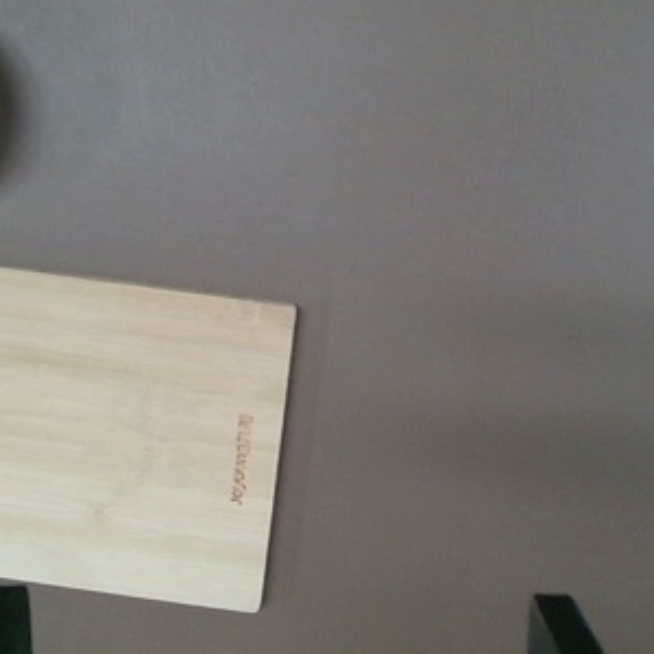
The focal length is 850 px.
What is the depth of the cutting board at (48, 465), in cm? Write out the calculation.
True size ~ 23.7 cm
Endpoints: (34, 580), (73, 278)
Size in the image = sqrt((73 - 34)**2 + (580 - 278)**2) = 305 px
Distance from the camera = focal length * true size / size in the image = 850 * 23.7 / 305 = 66.0 cm
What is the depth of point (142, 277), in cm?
61.5
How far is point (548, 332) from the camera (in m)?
0.615
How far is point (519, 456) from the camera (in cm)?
63.1
